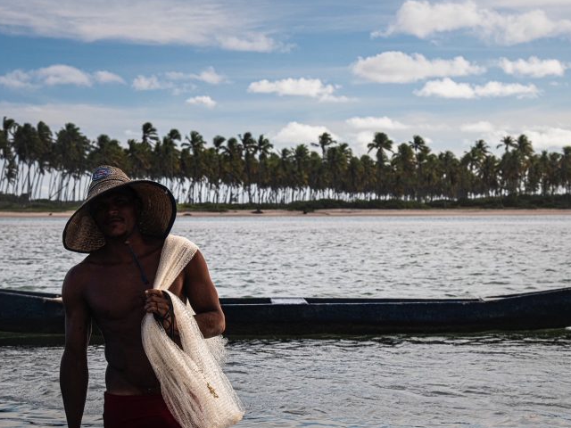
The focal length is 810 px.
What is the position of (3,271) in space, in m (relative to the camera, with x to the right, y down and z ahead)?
(-11.53, 2.35, 32.54)

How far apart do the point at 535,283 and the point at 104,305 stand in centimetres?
2501

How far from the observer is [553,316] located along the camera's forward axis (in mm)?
15692

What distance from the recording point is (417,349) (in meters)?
13.9

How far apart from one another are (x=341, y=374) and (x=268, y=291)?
13468 millimetres

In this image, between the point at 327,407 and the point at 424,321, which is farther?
the point at 424,321

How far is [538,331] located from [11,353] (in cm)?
1001

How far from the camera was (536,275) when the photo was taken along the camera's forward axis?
3081cm

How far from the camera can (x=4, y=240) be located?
57.9 m

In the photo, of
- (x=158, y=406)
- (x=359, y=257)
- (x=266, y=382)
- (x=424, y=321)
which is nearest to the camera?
(x=158, y=406)

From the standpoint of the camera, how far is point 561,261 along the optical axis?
3835 cm

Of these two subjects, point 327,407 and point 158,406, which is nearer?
point 158,406

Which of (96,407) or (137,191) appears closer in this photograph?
(137,191)

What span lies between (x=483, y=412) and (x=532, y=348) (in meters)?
5.28

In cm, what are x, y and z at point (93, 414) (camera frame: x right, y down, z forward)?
(-216, 225, 894)

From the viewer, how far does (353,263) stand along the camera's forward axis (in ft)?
123

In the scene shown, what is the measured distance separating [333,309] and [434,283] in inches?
534

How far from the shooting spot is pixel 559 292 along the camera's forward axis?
15.7m

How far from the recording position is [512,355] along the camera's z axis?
525 inches

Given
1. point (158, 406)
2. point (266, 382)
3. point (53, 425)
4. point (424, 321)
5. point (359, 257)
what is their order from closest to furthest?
point (158, 406) < point (53, 425) < point (266, 382) < point (424, 321) < point (359, 257)

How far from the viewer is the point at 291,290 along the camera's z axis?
84.3ft

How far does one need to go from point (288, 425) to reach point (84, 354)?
14.0 feet

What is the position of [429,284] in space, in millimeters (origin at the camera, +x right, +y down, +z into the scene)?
(4896, 2419, 27510)
